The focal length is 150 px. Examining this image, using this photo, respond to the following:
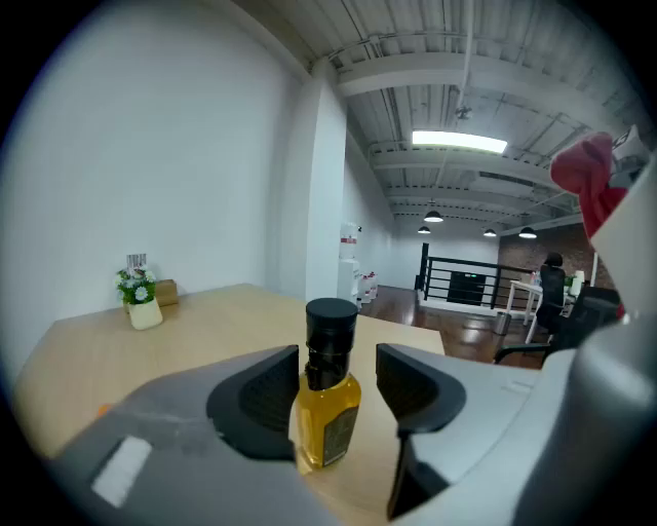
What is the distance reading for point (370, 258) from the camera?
333.9cm

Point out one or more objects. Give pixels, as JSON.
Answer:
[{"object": "bottle", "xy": [329, 406]}]

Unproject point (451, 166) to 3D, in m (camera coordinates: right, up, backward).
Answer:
(2.154, 1.762, -2.109)

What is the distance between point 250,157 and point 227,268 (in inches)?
27.52

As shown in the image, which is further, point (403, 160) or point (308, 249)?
point (403, 160)

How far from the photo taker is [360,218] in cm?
264.7

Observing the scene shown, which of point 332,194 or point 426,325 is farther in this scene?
point 426,325

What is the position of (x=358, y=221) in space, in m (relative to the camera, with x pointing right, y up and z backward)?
(0.468, 0.742, -2.587)

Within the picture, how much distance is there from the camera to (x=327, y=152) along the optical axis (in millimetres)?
1116

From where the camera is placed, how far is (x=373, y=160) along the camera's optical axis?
8.740ft

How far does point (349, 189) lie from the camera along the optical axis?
218.2cm

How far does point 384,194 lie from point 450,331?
150.22 inches

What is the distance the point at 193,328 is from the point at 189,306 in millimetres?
189

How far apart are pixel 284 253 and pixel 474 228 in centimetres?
538.8

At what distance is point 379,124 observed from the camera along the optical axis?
185.2 centimetres

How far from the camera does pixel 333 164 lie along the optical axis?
1214 mm

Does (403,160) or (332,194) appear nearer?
(332,194)

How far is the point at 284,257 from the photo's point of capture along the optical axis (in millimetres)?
1121
